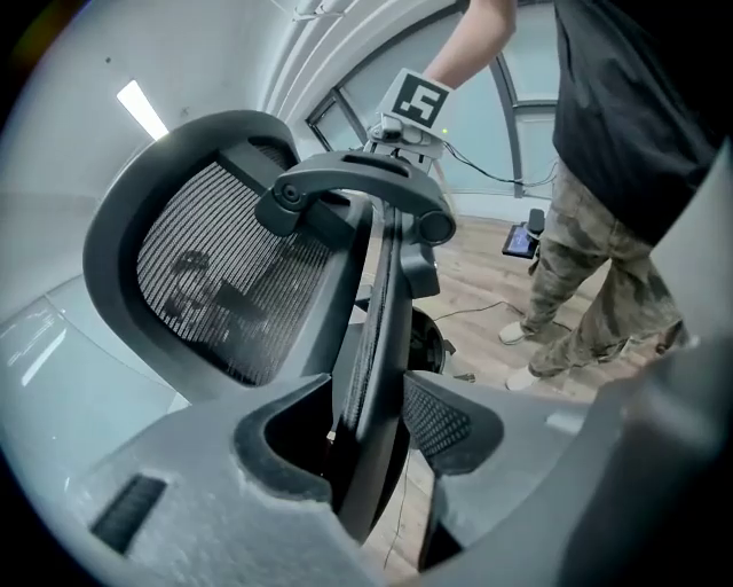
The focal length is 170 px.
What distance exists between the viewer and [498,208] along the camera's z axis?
124.6 cm

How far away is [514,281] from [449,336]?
0.59 meters

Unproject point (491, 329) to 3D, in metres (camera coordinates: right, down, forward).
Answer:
(0.747, 0.224, 0.884)

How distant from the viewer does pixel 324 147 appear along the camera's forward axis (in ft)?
7.25

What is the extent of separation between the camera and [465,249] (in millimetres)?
1321

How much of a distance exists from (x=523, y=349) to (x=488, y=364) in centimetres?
21.9

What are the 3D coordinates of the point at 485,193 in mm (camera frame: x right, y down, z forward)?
(1083, -903, 1268)

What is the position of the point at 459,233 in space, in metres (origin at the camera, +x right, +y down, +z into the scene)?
(0.874, -0.549, 1.455)

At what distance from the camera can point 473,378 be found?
2.590 ft

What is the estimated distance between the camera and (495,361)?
77.8 cm

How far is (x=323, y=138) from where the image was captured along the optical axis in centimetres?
211.6

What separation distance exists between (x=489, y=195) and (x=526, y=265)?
735 mm

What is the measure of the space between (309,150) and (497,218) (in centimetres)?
270.4

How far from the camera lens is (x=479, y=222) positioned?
1.41 metres

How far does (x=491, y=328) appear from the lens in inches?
34.96

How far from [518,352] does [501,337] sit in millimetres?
129

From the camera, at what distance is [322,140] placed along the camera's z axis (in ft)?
7.00
